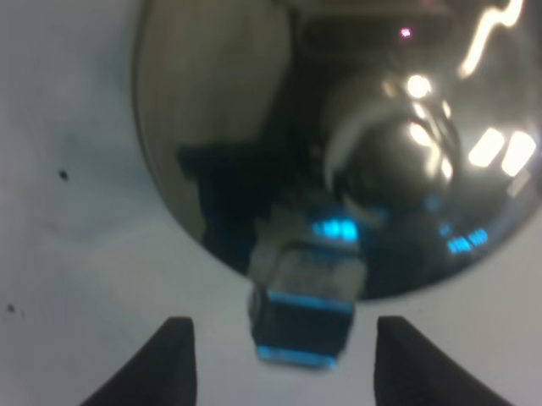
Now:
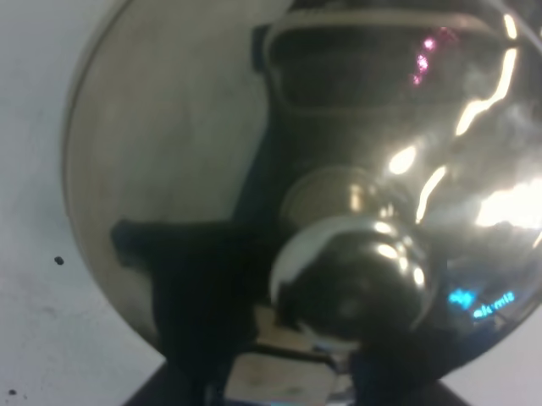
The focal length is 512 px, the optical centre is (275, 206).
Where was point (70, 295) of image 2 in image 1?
[74, 209]
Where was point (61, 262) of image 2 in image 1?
[65, 176]
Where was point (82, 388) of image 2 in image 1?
[81, 304]
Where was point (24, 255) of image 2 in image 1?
[30, 166]
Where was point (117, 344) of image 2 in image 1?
[118, 261]
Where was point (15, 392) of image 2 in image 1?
[13, 308]
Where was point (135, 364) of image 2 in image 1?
[135, 281]
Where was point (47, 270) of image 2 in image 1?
[52, 182]
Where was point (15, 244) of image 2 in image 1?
[22, 154]
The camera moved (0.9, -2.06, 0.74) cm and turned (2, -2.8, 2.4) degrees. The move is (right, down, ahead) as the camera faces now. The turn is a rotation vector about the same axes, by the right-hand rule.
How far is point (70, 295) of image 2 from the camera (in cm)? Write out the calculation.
Same point in image 1: (74, 209)
Lens distortion: small
With the camera's turn undone = (74, 209) rotated by (-2, 2.8, -2.4) degrees = (103, 234)
Disparity in y = 234 - 295 = -61 px
Pixels from centre = 234 - 206 = 28 px
Depth = (focal length * move down - pixels from centre * move ahead) / disparity = (512 * (-2.06) - 28 * 0.74) / (-61) = (-1054.72 - 20.72) / (-61) = -1075.44 / (-61) = 17.6 cm
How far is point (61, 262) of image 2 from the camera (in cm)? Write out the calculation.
Same point in image 1: (65, 176)
Lens distortion: small
With the camera's turn undone = (65, 176) rotated by (-2, 2.8, -2.4) degrees = (93, 202)
Disparity in y = 202 - 262 = -60 px
Pixels from centre = 202 - 206 = -4 px
Depth = (focal length * move down - pixels from centre * move ahead) / disparity = (512 * (-2.06) - (-4) * 0.74) / (-60) = (-1054.72 - (-2.96)) / (-60) = -1051.76 / (-60) = 17.5 cm
